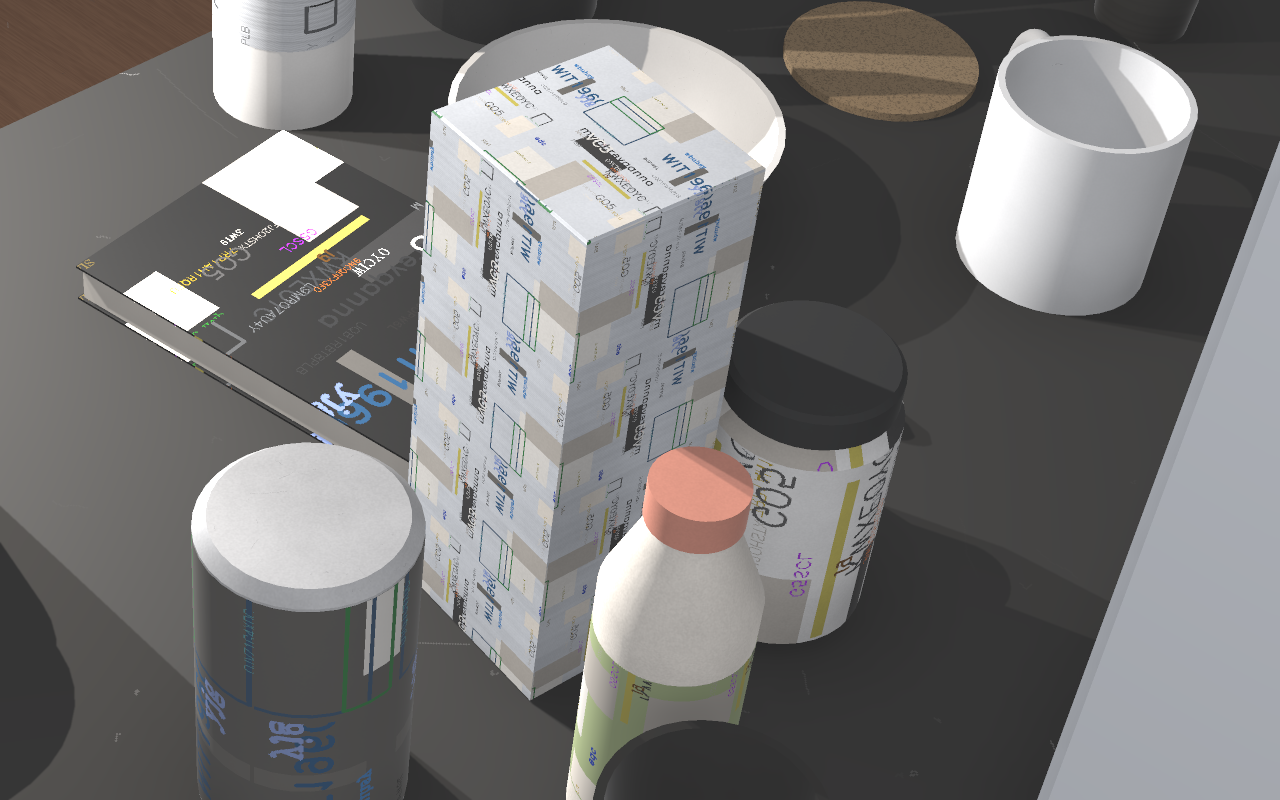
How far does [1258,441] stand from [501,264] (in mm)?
228

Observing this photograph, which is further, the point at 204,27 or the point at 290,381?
the point at 204,27

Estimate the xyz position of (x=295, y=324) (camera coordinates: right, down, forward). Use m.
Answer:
(-0.130, -0.028, 0.874)

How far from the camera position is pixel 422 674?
777 mm

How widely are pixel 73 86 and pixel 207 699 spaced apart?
4.868ft

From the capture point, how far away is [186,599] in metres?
0.790

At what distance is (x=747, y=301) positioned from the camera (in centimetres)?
94.1

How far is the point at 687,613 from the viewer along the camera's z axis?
659mm

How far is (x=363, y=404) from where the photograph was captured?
0.846 meters

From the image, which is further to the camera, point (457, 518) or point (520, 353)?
point (457, 518)

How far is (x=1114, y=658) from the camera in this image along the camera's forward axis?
25.03 inches

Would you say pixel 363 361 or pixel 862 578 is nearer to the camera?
pixel 862 578

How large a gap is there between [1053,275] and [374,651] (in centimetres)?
39.4

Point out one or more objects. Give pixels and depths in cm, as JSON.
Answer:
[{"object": "jar", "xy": [812, 455], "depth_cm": 74.1}, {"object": "mug", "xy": [1066, 193], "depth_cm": 91.7}]

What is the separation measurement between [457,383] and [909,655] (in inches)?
7.67

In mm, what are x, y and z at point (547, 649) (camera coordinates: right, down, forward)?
(-30, 82, 760)

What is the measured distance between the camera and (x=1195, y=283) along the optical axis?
0.983 m

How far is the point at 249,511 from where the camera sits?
2.149ft
